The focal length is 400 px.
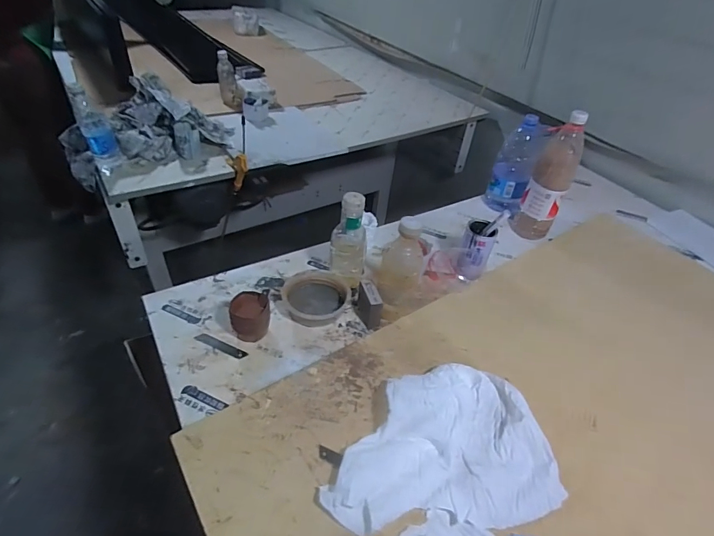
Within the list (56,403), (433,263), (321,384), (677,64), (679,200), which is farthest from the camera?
(56,403)

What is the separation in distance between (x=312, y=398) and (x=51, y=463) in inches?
52.27

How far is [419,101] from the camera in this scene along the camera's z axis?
165.8 centimetres

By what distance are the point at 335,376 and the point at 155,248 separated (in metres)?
1.24

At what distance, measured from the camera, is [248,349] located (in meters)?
0.71

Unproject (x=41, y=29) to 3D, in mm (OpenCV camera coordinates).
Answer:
(-1293, -976, 1658)

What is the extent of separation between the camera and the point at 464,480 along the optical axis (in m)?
0.55

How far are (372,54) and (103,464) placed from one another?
2.20m

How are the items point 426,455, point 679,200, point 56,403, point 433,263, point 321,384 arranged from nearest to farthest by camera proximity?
point 426,455 → point 321,384 → point 433,263 → point 679,200 → point 56,403

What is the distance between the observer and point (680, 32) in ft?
3.53

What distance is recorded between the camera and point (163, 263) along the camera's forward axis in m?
1.67

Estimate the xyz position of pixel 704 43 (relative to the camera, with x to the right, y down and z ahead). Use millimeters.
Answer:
(902, -583, 1052)

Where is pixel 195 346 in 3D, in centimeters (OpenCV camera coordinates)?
(-28.1, 13.6, 70.5)

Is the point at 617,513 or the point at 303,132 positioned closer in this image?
the point at 617,513

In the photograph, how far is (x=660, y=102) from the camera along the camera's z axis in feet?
3.88

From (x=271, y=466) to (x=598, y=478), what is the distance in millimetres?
481

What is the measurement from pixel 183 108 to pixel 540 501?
1.23 m

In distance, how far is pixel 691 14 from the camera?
104.3 cm

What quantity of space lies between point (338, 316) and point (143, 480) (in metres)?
1.19

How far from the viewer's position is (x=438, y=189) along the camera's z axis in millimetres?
2159

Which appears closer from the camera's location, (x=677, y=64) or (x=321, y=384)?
(x=321, y=384)

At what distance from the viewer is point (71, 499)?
137.6 centimetres

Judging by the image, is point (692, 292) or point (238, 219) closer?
point (692, 292)
